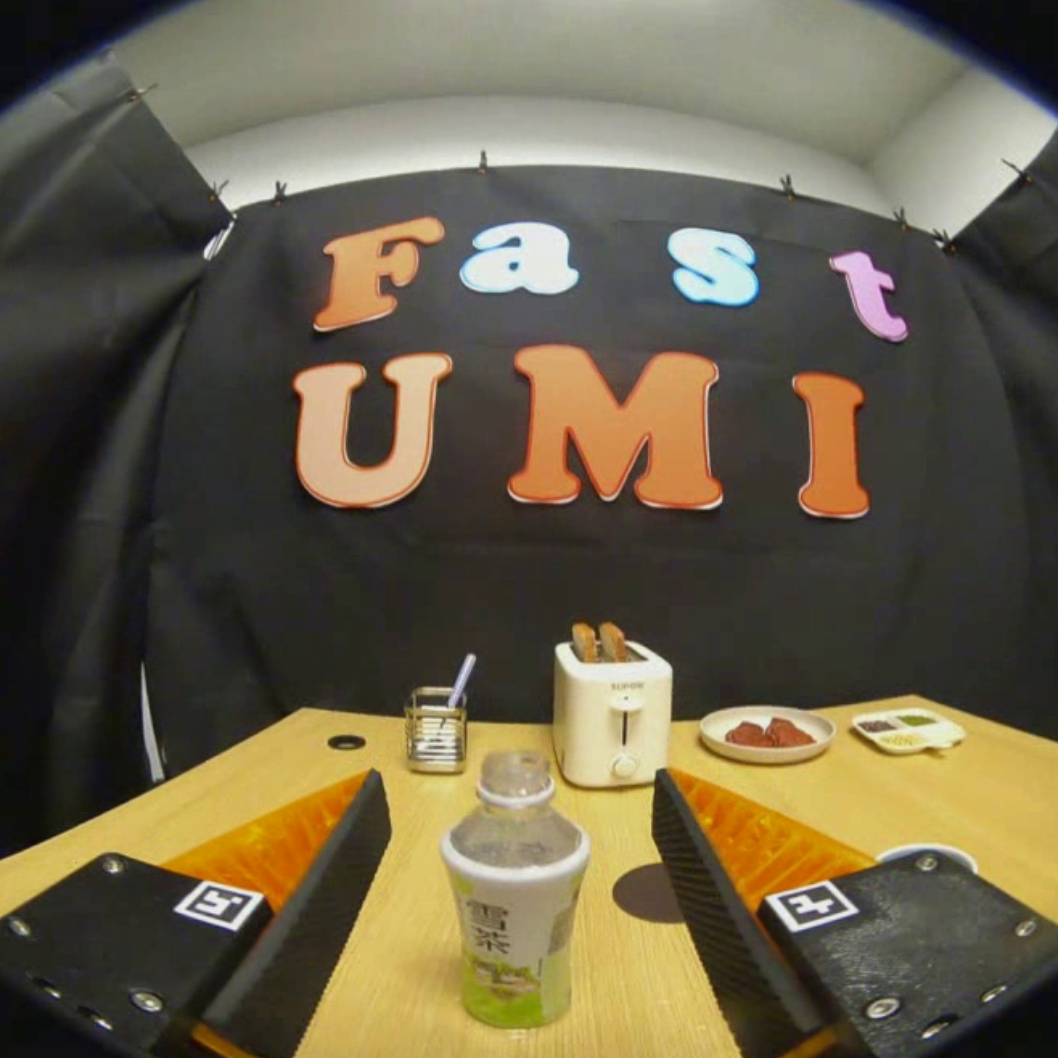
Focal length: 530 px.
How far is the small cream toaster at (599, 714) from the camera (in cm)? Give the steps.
Real span ≈ 12.3 cm
Opposite edges: (553, 714), (669, 714)
Span in pixels = 669 - 553 = 116 px
Depth = focal length · real span / span in pixels = 530 · 12.3 / 116 = 56.2 cm
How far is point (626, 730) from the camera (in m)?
0.512
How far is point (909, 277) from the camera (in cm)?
86.4
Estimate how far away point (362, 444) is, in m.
0.840
